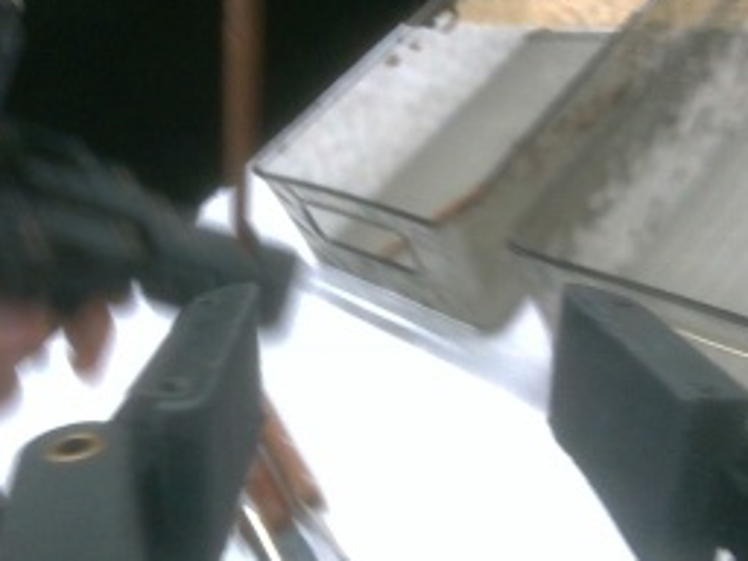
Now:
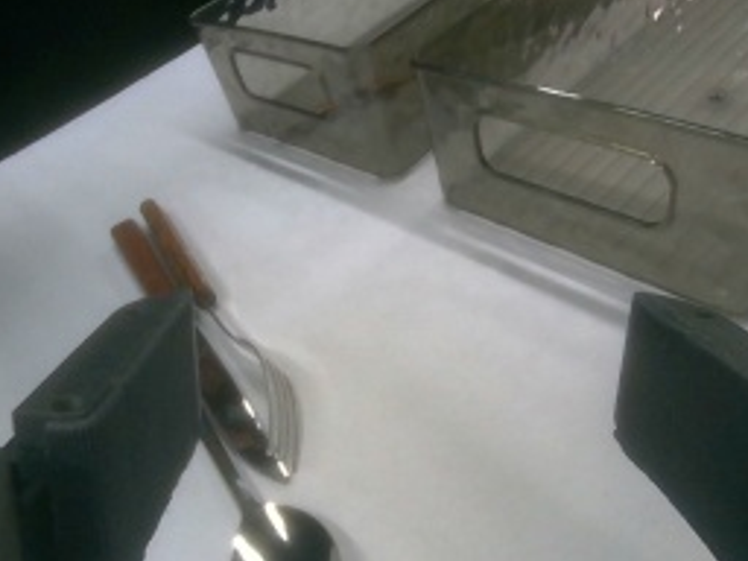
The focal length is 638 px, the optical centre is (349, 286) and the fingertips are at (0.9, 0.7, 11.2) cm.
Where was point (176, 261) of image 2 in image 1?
[277, 456]
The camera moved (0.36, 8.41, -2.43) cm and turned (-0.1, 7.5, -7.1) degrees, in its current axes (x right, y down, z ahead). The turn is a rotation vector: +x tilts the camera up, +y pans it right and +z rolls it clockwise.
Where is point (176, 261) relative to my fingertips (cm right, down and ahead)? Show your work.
Same point in image 1: (277, 456)
Lens distortion: small
Corrected for the turn = (277, 456) rotated by (0.1, -7.5, 7.1) degrees = (170, 443)
Disparity in y = 443 − 261 = 182 px
Pixels from centre = 443 − 286 = 157 px
Depth = (focal length × move down − pixels from centre × move ahead) ÷ disparity = (638 × 8.41 − 157 × (-2.43)) ÷ 182 = (5365.58 − (-381.51)) ÷ 182 = 5747.09 ÷ 182 = 31.6 cm
Right of the camera = (x − centre x) × depth ÷ focal length = (176 − 349) × 31.6 ÷ 638 = -8.6 cm
Down from the camera = (y − centre y) × depth ÷ focal length = (261 − 286) × 31.6 ÷ 638 = -1.2 cm
Offset = (right, down, depth) − fingertips = (-8.6, -1.2, 31.6) − (0.9, 0.7, 11.2) = (-9.5, -1.9, 20.4) cm
Between the fingers? no
